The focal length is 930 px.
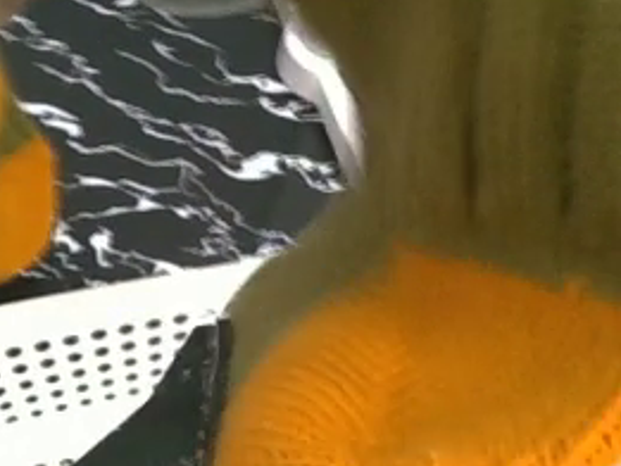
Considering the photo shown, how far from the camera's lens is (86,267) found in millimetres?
473

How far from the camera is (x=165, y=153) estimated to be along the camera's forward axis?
523 millimetres

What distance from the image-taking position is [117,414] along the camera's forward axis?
42.6cm

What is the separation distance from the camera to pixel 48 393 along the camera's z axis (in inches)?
15.68

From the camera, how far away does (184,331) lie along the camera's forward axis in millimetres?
399

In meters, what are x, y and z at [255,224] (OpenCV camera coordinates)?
(-0.031, -0.004, 0.508)

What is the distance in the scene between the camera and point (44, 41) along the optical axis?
1.810ft

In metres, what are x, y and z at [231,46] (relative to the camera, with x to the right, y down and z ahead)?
(-0.050, -0.117, 0.579)

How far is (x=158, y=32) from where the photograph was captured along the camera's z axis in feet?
1.884

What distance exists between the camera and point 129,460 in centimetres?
8.2

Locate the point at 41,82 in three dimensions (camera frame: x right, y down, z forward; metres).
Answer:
(-0.157, -0.088, 0.535)

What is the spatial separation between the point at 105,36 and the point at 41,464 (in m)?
0.272

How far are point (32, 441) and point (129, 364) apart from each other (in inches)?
2.26

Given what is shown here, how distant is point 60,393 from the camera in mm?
404
